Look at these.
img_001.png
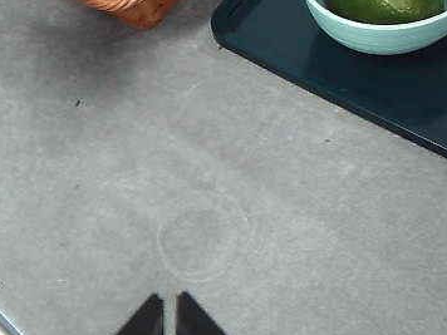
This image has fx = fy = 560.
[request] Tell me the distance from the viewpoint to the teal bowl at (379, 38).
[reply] Depth: 36.2 centimeters.
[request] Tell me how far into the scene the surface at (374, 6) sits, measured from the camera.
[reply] Looks like 37.6 centimeters.
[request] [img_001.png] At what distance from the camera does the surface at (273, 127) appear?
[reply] 40.6 centimeters or so.
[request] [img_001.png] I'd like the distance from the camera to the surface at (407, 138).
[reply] Somewhere near 38.0 centimeters.
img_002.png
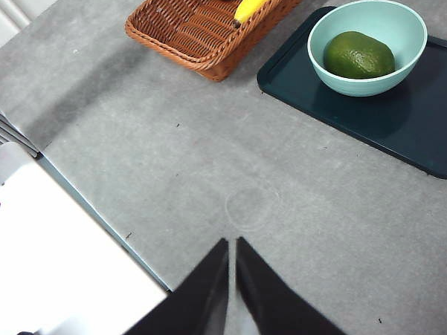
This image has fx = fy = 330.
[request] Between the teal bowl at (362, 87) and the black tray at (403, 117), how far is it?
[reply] 6.5 centimeters or so.
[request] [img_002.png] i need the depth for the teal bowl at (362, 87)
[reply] Depth: 34.5 centimeters.
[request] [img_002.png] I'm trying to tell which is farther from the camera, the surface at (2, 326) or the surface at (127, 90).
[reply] The surface at (127, 90) lies farther out.
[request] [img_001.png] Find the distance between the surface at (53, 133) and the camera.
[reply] Maybe 44.4 centimeters.
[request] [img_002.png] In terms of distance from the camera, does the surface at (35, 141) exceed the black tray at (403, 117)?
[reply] Yes
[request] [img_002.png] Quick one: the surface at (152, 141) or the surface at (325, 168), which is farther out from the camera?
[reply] The surface at (152, 141) is further.
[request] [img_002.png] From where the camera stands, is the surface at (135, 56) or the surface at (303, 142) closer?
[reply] The surface at (303, 142), it seems.
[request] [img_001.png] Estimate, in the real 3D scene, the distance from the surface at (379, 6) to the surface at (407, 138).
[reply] Straight line: 8.6 centimeters.
